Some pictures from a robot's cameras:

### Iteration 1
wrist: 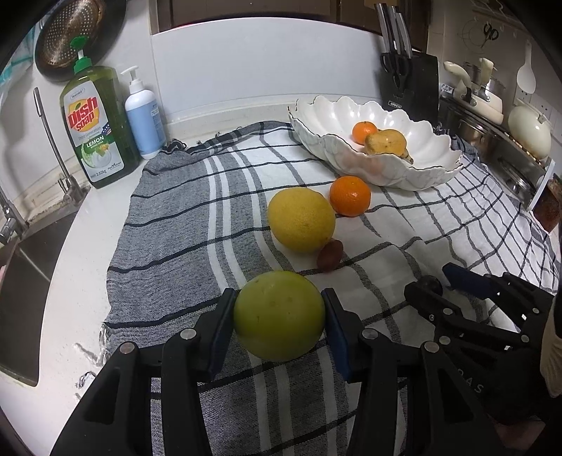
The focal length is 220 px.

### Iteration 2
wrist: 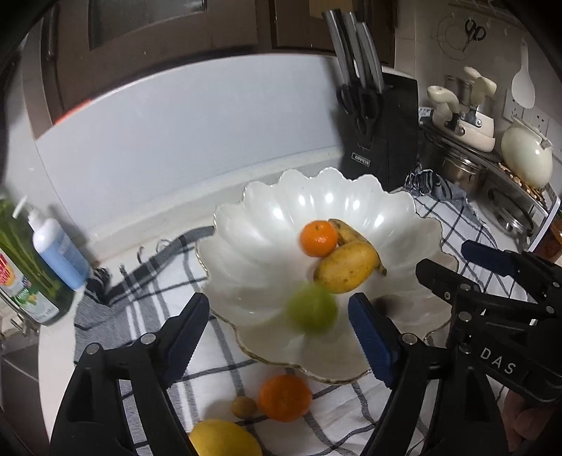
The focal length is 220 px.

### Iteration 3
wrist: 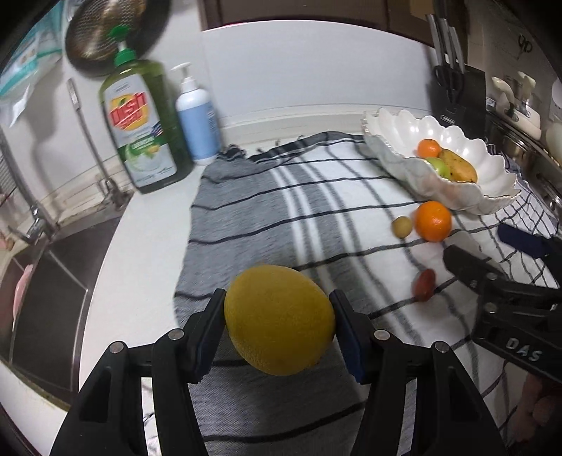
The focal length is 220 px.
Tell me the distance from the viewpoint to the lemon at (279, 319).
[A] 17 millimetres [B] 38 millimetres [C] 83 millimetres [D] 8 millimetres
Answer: [C]
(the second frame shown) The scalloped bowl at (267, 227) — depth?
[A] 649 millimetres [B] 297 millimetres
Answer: [B]
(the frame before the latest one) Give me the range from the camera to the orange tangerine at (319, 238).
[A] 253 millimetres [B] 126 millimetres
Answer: [A]
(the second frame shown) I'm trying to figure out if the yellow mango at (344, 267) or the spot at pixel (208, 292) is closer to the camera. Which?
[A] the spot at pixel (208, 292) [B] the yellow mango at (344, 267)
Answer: [A]
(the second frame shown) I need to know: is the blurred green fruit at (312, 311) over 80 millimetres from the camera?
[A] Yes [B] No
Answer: [A]
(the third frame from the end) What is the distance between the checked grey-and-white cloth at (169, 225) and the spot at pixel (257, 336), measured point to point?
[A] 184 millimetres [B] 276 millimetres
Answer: [A]
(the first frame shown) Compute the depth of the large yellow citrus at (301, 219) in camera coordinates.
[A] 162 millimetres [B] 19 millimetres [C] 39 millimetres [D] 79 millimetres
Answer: [A]
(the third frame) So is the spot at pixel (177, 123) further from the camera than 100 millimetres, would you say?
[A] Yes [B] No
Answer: [A]
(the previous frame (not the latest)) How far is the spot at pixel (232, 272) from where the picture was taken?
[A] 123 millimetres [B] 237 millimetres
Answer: [B]
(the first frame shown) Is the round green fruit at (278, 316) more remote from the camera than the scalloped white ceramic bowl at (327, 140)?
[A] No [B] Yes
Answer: [A]
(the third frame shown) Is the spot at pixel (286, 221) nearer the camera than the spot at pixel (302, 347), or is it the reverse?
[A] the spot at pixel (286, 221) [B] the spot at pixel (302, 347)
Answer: [B]
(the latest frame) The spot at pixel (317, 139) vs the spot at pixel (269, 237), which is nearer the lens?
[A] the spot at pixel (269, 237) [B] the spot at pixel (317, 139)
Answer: [A]
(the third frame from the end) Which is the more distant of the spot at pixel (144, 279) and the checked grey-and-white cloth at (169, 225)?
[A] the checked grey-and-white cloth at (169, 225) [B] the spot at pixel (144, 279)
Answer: [A]
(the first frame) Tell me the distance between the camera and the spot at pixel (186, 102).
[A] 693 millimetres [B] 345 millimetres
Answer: [B]
